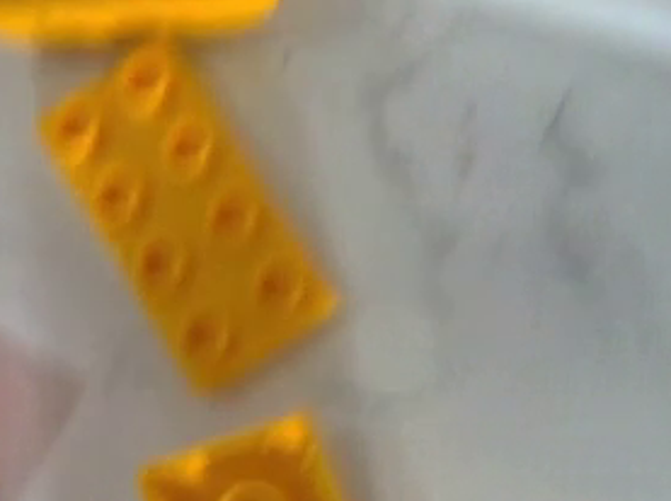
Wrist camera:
Question: Which way must the yellow brick at column 228, row 286 move to be centred horizontally in the photo, right or left?
Answer: right

Question: Compared with 2in, is the yellow brick at column 228, row 286 narrower? Yes or no?
Answer: yes

